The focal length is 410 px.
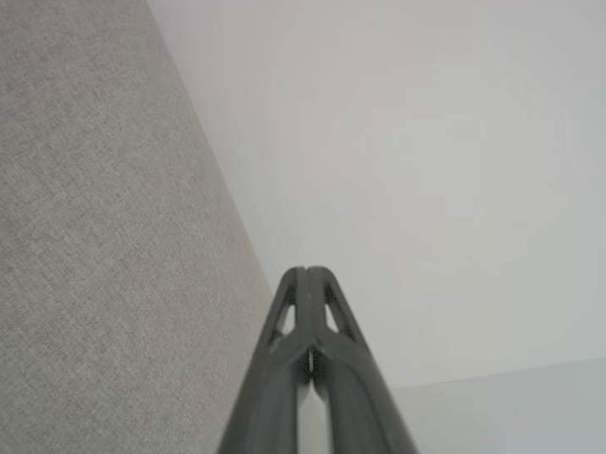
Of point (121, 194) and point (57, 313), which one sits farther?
point (121, 194)

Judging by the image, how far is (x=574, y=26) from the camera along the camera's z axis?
42.9 centimetres

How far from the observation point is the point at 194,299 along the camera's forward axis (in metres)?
0.283

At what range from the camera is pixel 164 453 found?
22.4 centimetres

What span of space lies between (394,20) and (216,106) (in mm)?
251

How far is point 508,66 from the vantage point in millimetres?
468

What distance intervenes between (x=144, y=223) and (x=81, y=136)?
6.0 centimetres

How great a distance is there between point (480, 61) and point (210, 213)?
36.2 cm

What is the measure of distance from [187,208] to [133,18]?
0.486 ft

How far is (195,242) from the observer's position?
0.991 ft

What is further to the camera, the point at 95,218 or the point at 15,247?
the point at 95,218

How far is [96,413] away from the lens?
0.623 ft

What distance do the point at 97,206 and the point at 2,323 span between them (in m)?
0.076

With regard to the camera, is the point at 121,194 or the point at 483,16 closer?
the point at 121,194

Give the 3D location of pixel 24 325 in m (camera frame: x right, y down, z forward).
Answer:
(-0.112, 0.040, 0.166)

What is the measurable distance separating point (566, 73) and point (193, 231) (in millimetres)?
449

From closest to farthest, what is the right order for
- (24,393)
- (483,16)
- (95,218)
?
(24,393) → (95,218) → (483,16)

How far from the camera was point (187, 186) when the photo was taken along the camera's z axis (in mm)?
314

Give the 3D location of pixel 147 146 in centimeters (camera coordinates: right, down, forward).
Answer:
(-10.3, -5.4, 27.5)

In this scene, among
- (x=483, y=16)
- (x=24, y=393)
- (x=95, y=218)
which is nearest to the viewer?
(x=24, y=393)

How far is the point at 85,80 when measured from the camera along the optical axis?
9.03 inches

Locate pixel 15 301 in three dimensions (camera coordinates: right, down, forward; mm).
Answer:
(-115, 30, 165)

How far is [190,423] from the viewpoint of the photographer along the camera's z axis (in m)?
0.250
